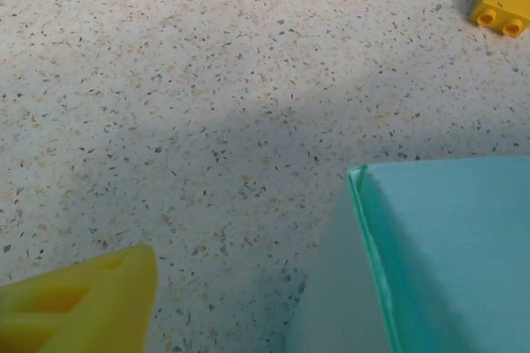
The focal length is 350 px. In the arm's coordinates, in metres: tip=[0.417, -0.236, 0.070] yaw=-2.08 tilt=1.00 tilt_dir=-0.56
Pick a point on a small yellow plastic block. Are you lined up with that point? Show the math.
Small yellow plastic block: pixel (500, 10)
Spot straight below the gripper: (235, 291)
Offset right in the picture ≈ 0.160 m
Offset up in the picture ≈ 0.158 m
Picture right, in the arm's axes = (cos(yaw), sin(yaw)) = (cos(-2.08), sin(-2.08)) = (-0.487, -0.873)
Picture up, in the arm's axes = (-sin(yaw), cos(yaw)) = (0.873, -0.487)
Move = offset right × picture right + offset up × picture up = 0.160 × (-0.487, -0.873) + 0.158 × (0.873, -0.487) = (0.060, -0.217) m
Goal = tip + move = (0.417, -0.236) + (0.060, -0.217) = (0.477, -0.453) m
Distance to move = √(0.060² + (-0.217)²) = 0.225 m
Lined up (within 0.02 m)? 0.225 ≥ 0.02, so no
